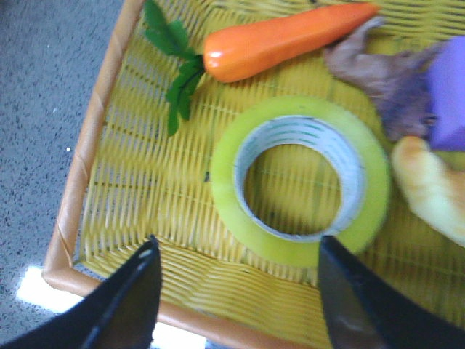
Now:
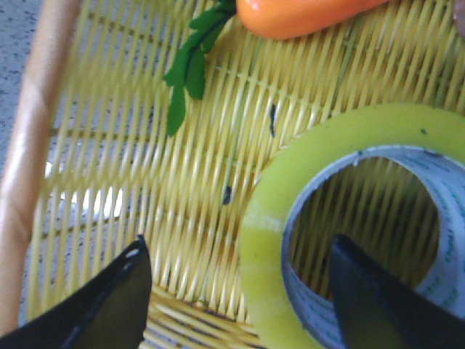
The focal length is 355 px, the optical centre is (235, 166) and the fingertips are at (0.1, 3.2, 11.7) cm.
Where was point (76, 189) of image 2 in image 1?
[114, 160]
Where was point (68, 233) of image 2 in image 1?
[109, 186]
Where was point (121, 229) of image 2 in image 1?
[139, 195]
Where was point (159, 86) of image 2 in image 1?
[162, 113]
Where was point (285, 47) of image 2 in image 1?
[237, 89]
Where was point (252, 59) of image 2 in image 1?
[218, 97]
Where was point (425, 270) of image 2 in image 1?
[336, 211]
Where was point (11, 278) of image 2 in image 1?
[76, 202]
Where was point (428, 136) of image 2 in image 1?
[305, 109]
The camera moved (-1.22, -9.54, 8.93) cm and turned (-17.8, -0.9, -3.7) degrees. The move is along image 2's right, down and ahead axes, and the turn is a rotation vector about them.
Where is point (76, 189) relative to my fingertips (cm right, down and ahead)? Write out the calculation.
Same point in image 1: (114, 160)
Lens distortion: small
With the camera's turn undone = (114, 160) rotated by (17.8, 0.9, 3.7) degrees = (118, 37)
Disparity in y = 37 - 189 = -152 px
Pixels from centre = 37 - 166 = -129 px
Depth = (focal length * move down - pixels from centre * move ahead) / disparity = (355 * (-9.54) - (-129) * 8.93) / (-152) = (-3386.7 - (-1151.97)) / (-152) = -2234.73 / (-152) = 14.7 cm
Right of the camera = (x - centre x) * depth / focal length = (76 - 235) * 14.7 / 355 = -6.6 cm
Down from the camera = (y - centre y) * depth / focal length = (189 - 166) * 14.7 / 355 = 1.0 cm
Offset = (right, down, depth) - fingertips = (-6.6, 1.0, 14.7) - (0.1, 3.2, 11.7) = (-6.7, -2.2, 3.0) cm
If I closed now, would that point be between the fingertips? no
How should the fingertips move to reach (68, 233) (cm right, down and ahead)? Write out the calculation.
Same point in image 1: (109, 186)
Lens distortion: small
With the camera's turn undone = (109, 186) rotated by (17.8, 0.9, 3.7) degrees = (114, 66)
Disparity in y = 66 - 233 = -167 px
Pixels from centre = 66 - 166 = -100 px
Depth = (focal length * move down - pixels from centre * move ahead) / disparity = (355 * (-9.54) - (-100) * 8.93) / (-167) = (-3386.7 - (-893)) / (-167) = -2493.7 / (-167) = 14.9 cm
Right of the camera = (x - centre x) * depth / focal length = (68 - 235) * 14.9 / 355 = -7.0 cm
Down from the camera = (y - centre y) * depth / focal length = (233 - 166) * 14.9 / 355 = 2.8 cm
Offset = (right, down, depth) - fingertips = (-7.0, 2.8, 14.9) - (0.1, 3.2, 11.7) = (-7.1, -0.4, 3.2) cm
If I closed now, would that point be between the fingertips? no
